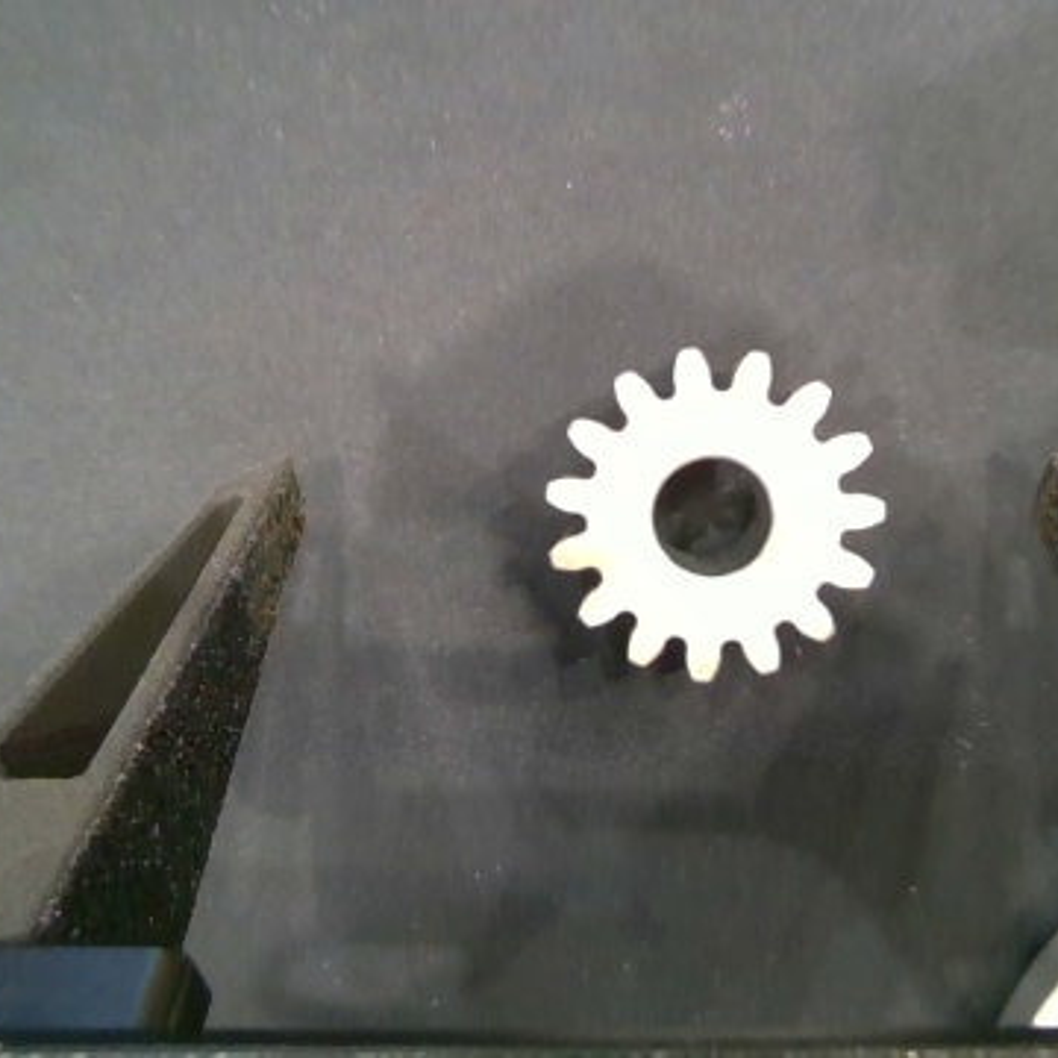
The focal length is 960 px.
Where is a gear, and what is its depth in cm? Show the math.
Location: (715, 424)
Opposite edges: (580, 515), (883, 515)
Apparent size = 883 - 580 = 303 px
Actual size ≈ 3.9 cm
Distance from the camera = focal length · actual size / apparent size = 960 · 3.9 / 303 = 12.4 cm
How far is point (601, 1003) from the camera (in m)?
0.153
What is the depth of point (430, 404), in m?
0.146
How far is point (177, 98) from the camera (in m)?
0.144
